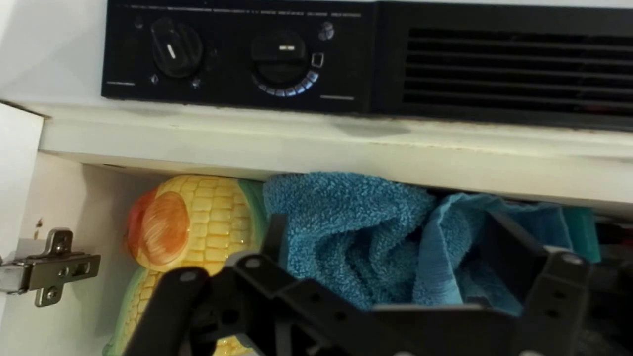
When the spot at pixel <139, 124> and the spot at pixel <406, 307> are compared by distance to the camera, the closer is the spot at pixel <406, 307>.
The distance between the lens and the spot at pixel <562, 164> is 7.1 inches.
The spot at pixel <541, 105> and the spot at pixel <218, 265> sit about 7.6 inches from each other.
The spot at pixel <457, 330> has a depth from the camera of 3.4 inches.
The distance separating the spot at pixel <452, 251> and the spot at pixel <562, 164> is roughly 2.7 inches.
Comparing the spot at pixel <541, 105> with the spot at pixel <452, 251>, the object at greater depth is the spot at pixel <452, 251>.
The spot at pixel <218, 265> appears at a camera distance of 8.9 inches.
